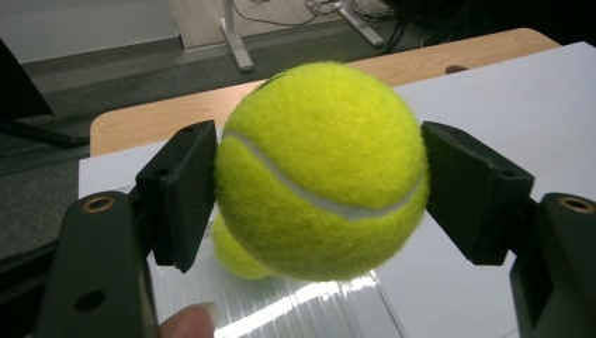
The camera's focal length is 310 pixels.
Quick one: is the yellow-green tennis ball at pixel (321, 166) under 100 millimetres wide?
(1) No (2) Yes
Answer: (2) Yes
